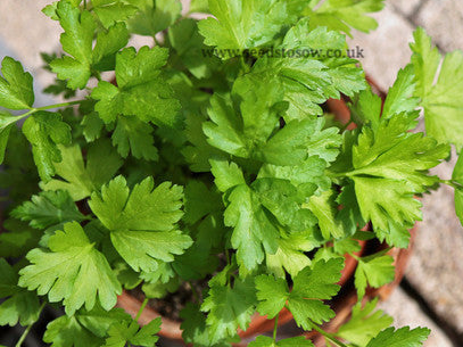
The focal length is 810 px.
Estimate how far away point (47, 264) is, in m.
0.460
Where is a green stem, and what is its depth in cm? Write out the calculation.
Location: (58, 106)
Endpoints: (31, 110), (83, 100)
Size in pixels = √((83 − 31)² + (110 − 100)²) = 53 px
Physical size ≈ 3.1 cm
Distance from the camera = focal length × physical size ÷ size in pixels = 810 × 3.1 ÷ 53 = 47.4 cm
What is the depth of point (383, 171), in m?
0.469
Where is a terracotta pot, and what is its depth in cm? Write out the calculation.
Location: (286, 314)
Endpoints: (179, 341), (413, 230)
Size in pixels = √((413 − 179)² + (341 − 230)²) = 259 px
Physical size ≈ 17.4 cm
Distance from the camera = focal length × physical size ÷ size in pixels = 810 × 17.4 ÷ 259 = 54.4 cm
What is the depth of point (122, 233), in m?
0.472
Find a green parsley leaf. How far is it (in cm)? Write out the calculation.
Location: (394, 175)
Endpoints: (387, 241), (402, 113)
Size in pixels = √((402 − 387)² + (241 − 113)²) = 129 px
Physical size ≈ 7.4 cm
Distance from the camera = focal length × physical size ÷ size in pixels = 810 × 7.4 ÷ 129 = 46.5 cm
